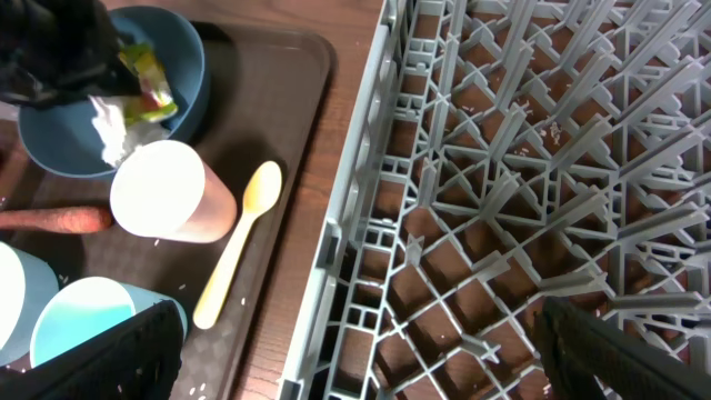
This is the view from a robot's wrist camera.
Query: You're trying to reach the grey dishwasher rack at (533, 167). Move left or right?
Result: right
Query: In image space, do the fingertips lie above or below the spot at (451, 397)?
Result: above
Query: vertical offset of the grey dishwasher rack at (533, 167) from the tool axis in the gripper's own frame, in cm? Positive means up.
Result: -3.4
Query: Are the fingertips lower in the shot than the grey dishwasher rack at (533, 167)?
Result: yes
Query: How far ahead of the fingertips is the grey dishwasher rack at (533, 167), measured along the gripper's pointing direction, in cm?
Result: 22.4
